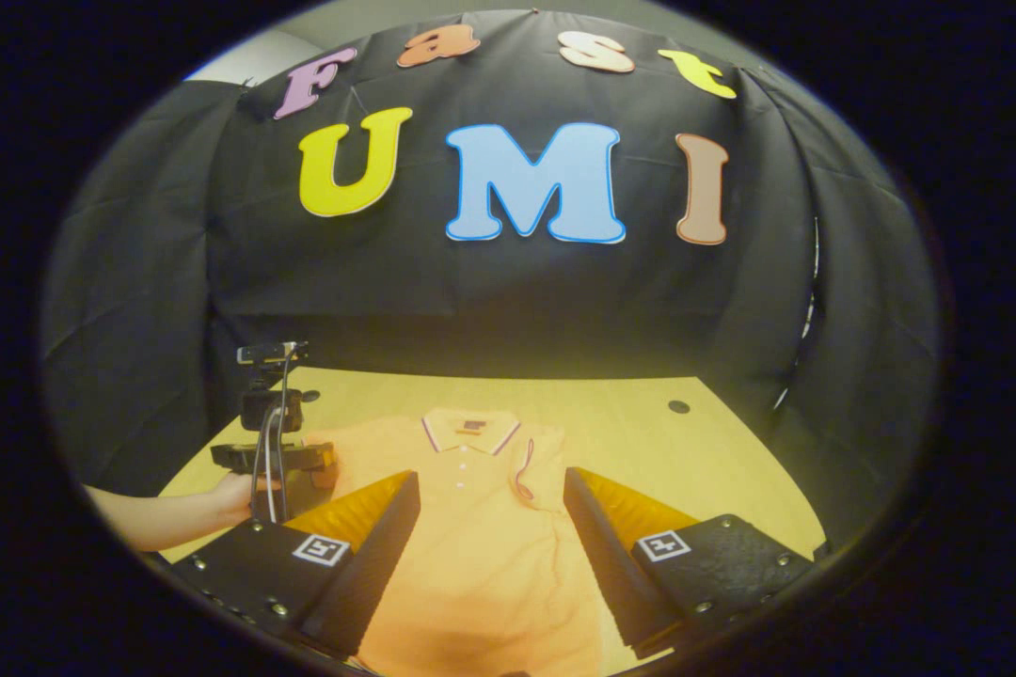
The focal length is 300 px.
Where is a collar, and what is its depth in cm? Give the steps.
Location: (457, 429)
Edge pixels: (426, 430), (513, 434)
Size in the image = √((513 - 426)² + (434 - 430)²) = 87 px
Real size ≈ 15.4 cm
Distance = focal length · real size / size in the image = 300 · 15.4 / 87 = 53.1 cm
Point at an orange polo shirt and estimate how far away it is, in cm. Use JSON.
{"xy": [491, 464], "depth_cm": 43.4}
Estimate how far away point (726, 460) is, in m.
0.380
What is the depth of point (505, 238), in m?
0.552
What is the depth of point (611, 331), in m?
0.630
